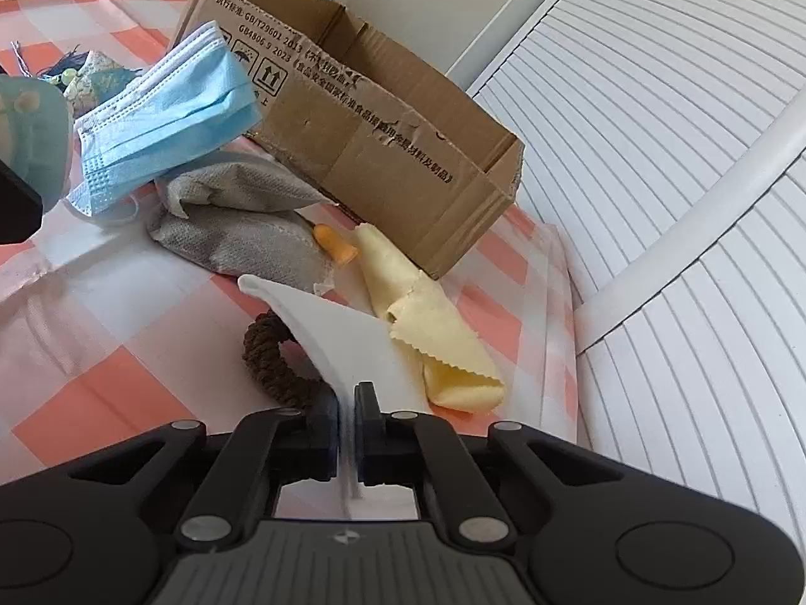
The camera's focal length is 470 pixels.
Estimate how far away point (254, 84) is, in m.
0.28
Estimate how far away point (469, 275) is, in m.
0.34
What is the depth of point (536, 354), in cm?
31.9
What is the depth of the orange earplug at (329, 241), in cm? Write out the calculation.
Physical span ~ 2.5 cm
Endpoints: (312, 227), (352, 260)
Apparent span = sqrt((352 - 312)**2 + (260 - 227)**2) = 52 px
Depth = focal length * physical span / apparent span = 470 * 2.5 / 52 = 22.6 cm
